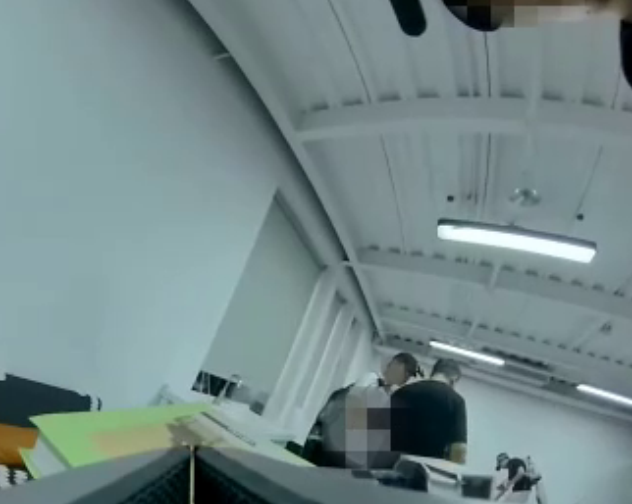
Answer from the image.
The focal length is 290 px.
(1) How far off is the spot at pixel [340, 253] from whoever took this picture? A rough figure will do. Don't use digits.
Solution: Three hundred fifty-seven centimetres.
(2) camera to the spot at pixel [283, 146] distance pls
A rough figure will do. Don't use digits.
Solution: Two hundred forty centimetres.
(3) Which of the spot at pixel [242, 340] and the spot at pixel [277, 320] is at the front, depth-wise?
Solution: The spot at pixel [242, 340].
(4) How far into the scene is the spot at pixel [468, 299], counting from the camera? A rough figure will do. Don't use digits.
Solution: Three hundred ninety-one centimetres.
